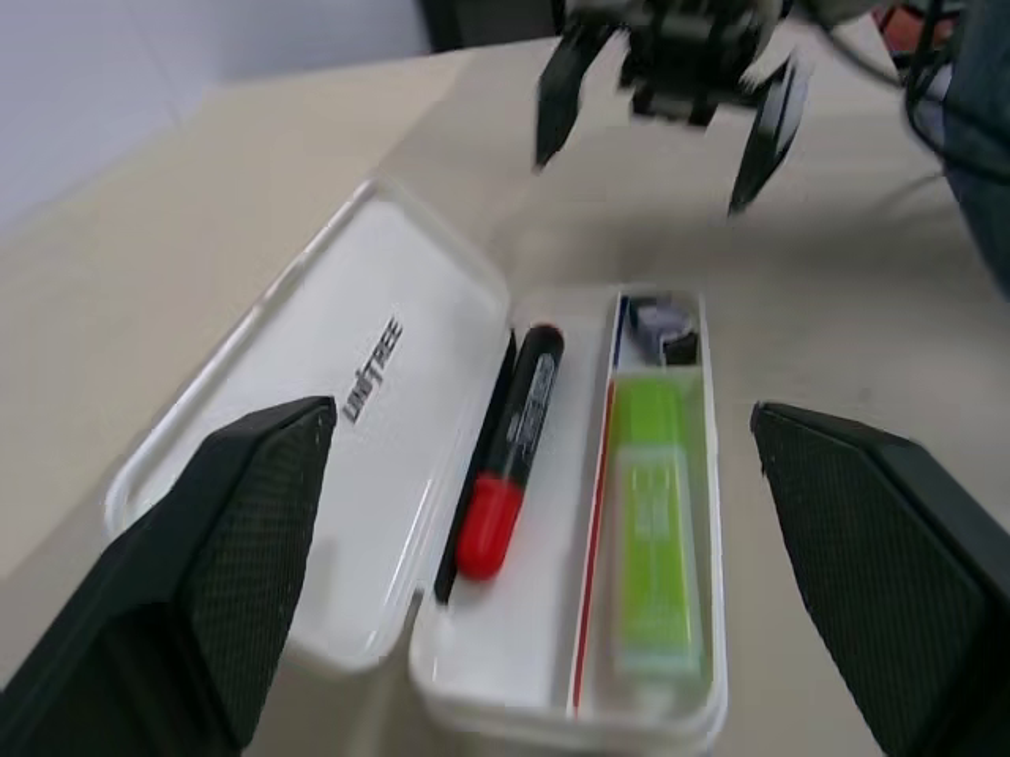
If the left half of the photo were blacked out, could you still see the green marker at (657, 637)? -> Yes.
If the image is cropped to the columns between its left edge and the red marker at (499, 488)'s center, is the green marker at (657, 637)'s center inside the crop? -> No.
